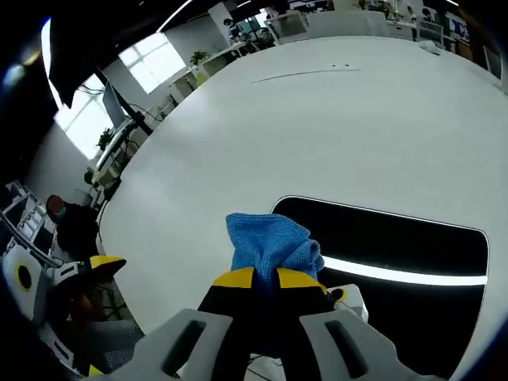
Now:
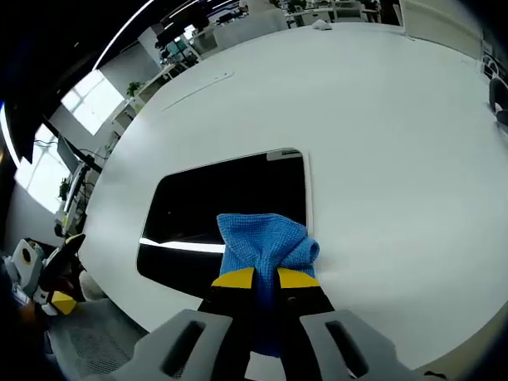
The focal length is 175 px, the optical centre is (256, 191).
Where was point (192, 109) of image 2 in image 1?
[315, 94]
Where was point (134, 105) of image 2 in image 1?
[197, 74]
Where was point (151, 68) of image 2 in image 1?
[219, 42]
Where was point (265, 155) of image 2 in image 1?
[459, 228]
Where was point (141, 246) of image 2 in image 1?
hidden
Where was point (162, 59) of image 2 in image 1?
[231, 35]
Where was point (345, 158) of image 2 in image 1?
out of view
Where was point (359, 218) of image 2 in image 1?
out of view
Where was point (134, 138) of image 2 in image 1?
[205, 105]
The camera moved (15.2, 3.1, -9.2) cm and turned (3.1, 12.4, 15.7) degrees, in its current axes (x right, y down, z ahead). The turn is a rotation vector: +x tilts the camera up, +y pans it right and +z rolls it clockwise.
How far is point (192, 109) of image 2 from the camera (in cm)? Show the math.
In image 1: (315, 94)
Lens distortion: too large to triangulate
Depth ≈ 37.3 cm
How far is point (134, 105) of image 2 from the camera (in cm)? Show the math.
In image 1: (197, 74)
Lens distortion: too large to triangulate
Depth ≈ 286.4 cm
